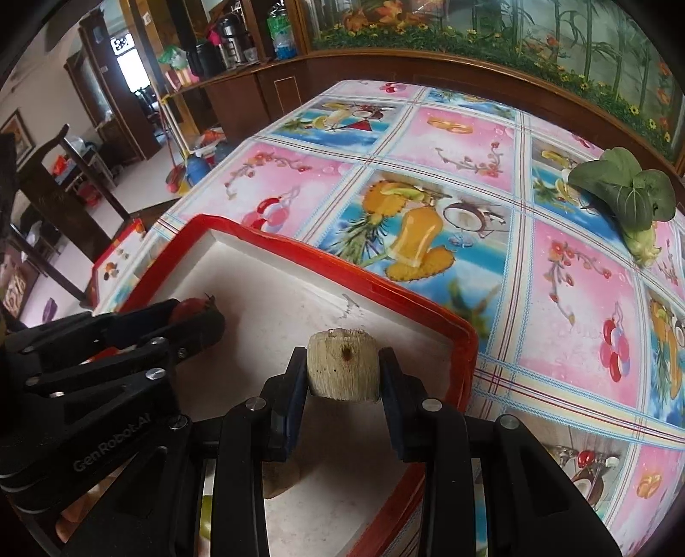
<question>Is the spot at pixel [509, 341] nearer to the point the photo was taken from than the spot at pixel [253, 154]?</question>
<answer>yes</answer>
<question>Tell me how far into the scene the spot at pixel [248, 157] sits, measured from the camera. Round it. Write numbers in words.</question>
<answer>twenty-four centimetres</answer>
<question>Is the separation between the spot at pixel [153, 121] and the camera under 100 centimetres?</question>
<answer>no</answer>
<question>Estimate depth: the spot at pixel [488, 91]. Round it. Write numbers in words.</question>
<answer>sixty-five centimetres</answer>
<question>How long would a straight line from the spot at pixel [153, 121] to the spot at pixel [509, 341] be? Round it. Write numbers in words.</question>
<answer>four hundred nine centimetres</answer>
